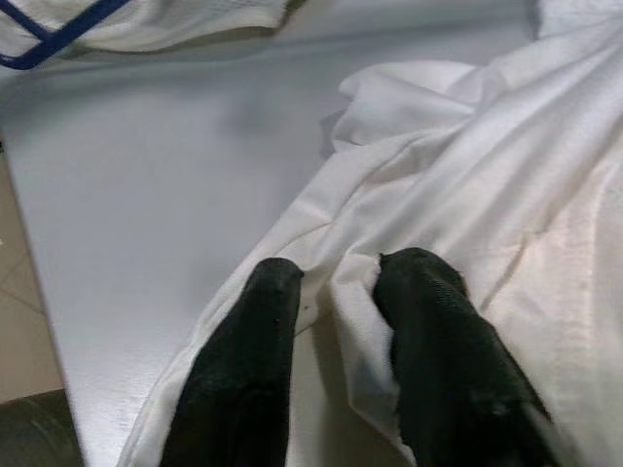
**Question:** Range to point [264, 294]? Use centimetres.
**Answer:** 8.0 centimetres.

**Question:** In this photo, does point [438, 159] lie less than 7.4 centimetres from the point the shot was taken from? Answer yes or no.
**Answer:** no

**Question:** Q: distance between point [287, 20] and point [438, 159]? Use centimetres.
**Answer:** Best guess: 12.8 centimetres.

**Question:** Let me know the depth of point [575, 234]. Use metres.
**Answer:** It's 0.105 metres away.

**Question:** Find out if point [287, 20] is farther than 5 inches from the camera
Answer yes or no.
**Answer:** yes

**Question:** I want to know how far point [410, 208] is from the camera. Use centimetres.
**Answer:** About 11.7 centimetres.

